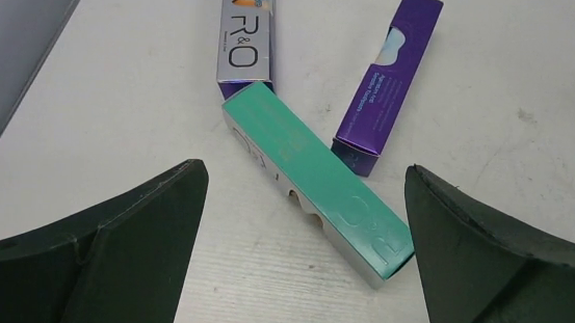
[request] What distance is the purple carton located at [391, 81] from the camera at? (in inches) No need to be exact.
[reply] 14 inches
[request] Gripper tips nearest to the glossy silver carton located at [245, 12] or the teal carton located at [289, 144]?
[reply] the teal carton
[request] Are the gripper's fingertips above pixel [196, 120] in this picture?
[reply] no
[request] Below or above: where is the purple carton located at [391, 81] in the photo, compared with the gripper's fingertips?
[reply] above
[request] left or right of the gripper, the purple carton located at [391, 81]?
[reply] right
